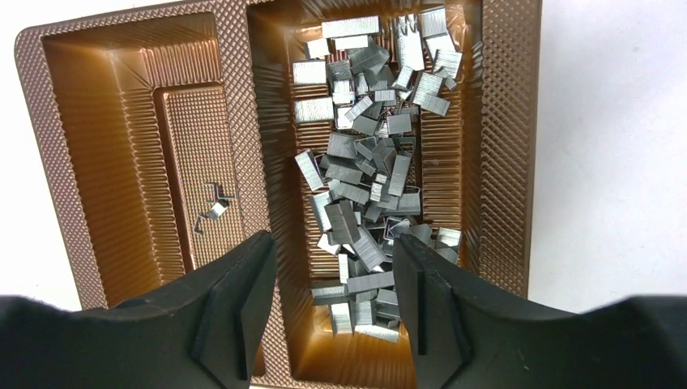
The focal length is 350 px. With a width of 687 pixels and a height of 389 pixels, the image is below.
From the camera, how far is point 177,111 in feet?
0.71

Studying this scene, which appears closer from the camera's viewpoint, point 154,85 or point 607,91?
point 607,91

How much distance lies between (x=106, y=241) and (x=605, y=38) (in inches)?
11.25

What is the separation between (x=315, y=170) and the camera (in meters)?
0.20

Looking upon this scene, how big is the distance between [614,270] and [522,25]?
14.4cm

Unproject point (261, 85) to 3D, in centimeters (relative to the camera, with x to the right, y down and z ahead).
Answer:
(-3.7, -5.1, 16.4)

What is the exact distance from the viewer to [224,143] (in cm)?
21.6

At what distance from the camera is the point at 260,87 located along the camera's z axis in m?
0.16

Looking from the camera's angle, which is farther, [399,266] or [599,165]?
[599,165]

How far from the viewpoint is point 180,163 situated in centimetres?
22.5

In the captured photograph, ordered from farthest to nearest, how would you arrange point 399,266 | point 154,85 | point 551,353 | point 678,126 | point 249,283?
point 154,85 → point 678,126 → point 399,266 → point 249,283 → point 551,353

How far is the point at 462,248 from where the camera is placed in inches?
7.68

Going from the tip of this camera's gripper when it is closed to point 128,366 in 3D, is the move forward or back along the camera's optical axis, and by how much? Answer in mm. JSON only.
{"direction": "back", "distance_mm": 98}

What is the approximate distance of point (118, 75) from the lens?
211mm

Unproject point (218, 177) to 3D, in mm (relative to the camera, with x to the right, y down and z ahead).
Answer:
(-78, -11, 223)

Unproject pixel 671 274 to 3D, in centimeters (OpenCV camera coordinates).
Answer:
(17.5, 4.2, 18.4)

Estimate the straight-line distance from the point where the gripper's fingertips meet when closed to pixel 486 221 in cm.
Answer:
6.7

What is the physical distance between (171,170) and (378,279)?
148 millimetres

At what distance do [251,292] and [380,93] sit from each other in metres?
0.12

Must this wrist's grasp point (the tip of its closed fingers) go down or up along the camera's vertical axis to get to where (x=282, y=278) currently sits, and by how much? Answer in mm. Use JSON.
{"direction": "down", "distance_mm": 26}

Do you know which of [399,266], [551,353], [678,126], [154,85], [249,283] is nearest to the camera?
[551,353]

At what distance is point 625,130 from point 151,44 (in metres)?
0.25

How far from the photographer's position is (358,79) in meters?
0.19

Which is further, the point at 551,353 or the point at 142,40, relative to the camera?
the point at 142,40

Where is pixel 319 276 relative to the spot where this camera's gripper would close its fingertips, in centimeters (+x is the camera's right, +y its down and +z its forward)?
(-1.0, 3.3, 7.1)

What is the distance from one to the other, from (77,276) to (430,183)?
212 mm

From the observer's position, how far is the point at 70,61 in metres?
0.18
